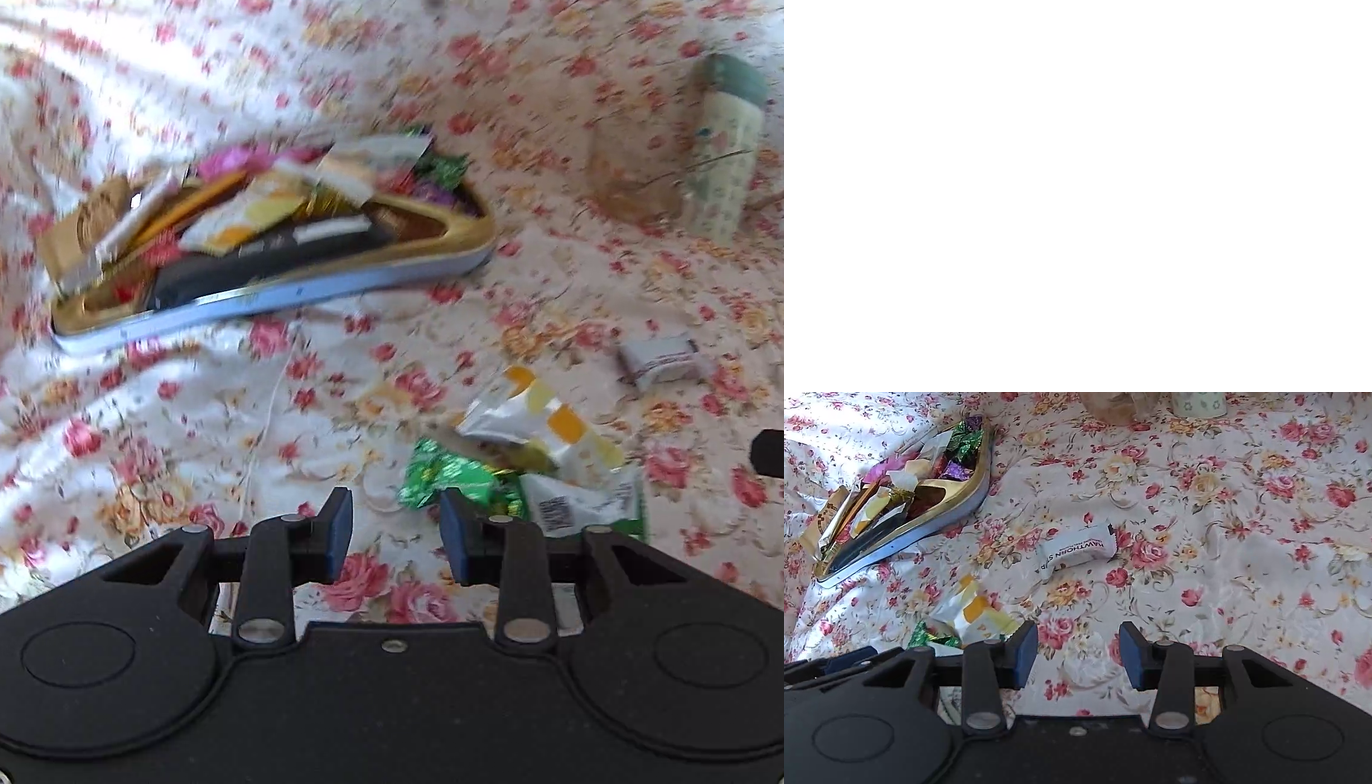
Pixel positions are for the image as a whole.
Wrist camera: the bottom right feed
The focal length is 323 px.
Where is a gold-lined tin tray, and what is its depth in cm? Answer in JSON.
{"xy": [934, 525], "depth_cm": 31.5}
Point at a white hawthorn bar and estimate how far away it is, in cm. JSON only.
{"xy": [1076, 549], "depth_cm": 25.5}
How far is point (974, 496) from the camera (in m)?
0.315
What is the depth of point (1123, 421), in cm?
34.2
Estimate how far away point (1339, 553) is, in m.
0.165
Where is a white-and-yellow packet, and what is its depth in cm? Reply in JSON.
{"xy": [977, 611], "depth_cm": 23.8}
